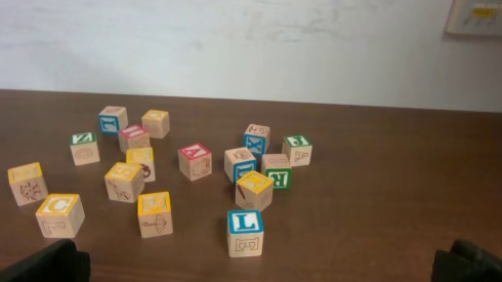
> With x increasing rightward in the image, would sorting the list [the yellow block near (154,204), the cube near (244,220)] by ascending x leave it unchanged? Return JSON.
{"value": "yes"}
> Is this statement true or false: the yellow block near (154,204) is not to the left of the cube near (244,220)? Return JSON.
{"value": "false"}
